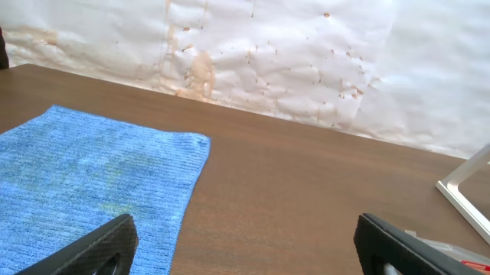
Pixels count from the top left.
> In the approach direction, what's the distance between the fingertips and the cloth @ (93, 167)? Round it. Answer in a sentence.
The along-axis distance from the fingertips to the cloth @ (93, 167) works out to 0.20m.
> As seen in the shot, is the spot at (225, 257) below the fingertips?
Yep.
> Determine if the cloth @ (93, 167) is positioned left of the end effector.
Yep.
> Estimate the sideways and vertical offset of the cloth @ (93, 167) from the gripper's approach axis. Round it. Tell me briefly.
Move the gripper 0.22m left and 0.12m down.
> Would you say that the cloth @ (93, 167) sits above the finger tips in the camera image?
Yep.
